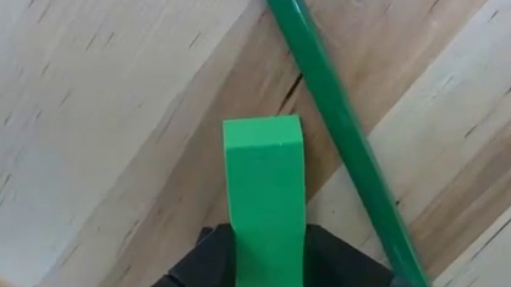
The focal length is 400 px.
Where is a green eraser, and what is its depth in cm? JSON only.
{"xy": [263, 141], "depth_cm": 9.2}
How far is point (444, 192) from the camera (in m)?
0.101
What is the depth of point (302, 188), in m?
0.095
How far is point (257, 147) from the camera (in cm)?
9.1
